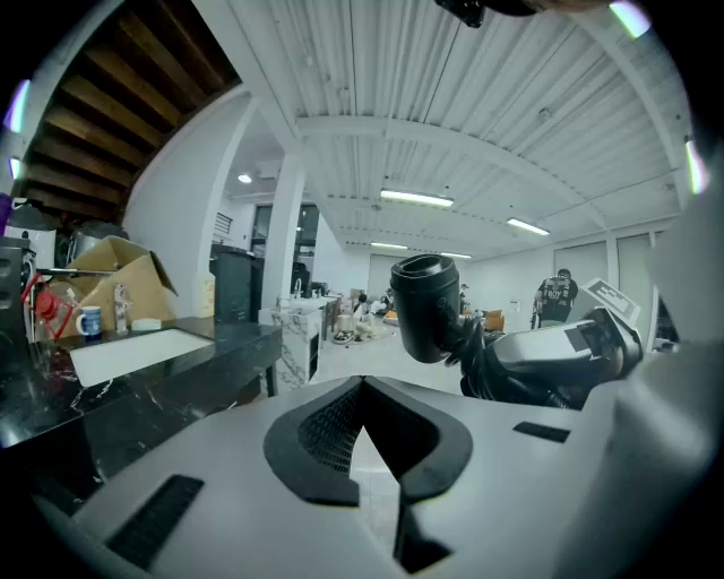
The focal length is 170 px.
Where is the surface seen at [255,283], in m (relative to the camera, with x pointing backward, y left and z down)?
(-1.782, 1.218, -0.093)

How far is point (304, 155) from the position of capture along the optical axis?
175.5 cm

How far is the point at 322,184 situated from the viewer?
2.707 metres

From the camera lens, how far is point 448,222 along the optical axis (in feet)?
12.039

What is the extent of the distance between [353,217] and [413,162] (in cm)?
226.2

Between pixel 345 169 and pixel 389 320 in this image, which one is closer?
pixel 345 169

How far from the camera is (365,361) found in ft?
8.178

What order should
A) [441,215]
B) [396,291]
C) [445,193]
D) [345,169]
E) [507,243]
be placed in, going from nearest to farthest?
[396,291] → [345,169] → [445,193] → [441,215] → [507,243]

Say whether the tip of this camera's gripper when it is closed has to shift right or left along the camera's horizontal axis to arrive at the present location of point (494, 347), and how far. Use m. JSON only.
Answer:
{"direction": "right", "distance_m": 0.093}

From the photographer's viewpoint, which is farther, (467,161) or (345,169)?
(345,169)

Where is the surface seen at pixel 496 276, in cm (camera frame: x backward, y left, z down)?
(-489.0, -455.5, -50.3)

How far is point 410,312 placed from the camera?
172 millimetres

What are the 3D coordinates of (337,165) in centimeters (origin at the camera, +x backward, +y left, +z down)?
(-224.3, 35.6, -191.5)

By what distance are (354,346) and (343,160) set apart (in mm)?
3063

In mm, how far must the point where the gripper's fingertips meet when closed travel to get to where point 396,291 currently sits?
88

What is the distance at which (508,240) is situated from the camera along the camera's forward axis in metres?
3.862

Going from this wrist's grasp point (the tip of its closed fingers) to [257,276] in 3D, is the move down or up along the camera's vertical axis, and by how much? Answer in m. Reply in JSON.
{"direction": "up", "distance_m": 0.227}

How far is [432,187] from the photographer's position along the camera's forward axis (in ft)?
8.267

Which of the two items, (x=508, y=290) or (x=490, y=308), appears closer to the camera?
(x=508, y=290)

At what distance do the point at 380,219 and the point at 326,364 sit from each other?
137.69 inches

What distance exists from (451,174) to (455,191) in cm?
48.8

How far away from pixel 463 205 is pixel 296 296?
349.5 centimetres

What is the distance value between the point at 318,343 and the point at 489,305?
5818 millimetres

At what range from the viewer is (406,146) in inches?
68.41

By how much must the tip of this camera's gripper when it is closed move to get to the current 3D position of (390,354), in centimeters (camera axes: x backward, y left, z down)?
(-276.9, -51.5, 106.1)

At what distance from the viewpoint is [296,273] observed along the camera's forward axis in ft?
9.667

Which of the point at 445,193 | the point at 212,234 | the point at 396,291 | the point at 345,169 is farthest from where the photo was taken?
the point at 445,193
